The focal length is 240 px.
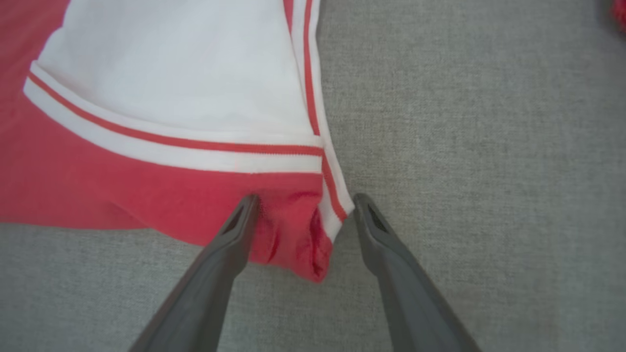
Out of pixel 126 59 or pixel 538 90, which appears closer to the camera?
pixel 538 90

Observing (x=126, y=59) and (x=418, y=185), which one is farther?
(x=126, y=59)

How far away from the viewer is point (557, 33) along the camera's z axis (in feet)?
0.355

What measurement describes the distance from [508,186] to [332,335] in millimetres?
98

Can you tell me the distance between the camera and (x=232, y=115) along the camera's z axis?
0.114 meters

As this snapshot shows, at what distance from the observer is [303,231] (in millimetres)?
100

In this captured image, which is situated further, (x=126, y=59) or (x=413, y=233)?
(x=126, y=59)

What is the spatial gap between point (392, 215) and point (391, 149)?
0.029m

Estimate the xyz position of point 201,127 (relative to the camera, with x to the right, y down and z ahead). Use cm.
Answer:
(-5.4, -3.2, 11.5)

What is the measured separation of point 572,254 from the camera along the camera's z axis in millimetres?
94

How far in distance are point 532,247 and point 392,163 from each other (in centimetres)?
6.7

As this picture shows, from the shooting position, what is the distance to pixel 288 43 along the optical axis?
0.116 metres

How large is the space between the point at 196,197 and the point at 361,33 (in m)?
0.115

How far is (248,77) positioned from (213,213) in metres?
0.068

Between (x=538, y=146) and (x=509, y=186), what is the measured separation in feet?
0.074

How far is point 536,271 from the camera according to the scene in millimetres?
95

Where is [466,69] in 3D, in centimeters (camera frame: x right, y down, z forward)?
(7.1, -5.8, 11.0)

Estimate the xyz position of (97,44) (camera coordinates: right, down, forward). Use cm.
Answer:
(-12.3, -8.5, 12.9)

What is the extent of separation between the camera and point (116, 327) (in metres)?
0.113

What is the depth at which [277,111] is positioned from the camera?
0.112 meters

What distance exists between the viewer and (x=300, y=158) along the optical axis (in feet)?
0.345
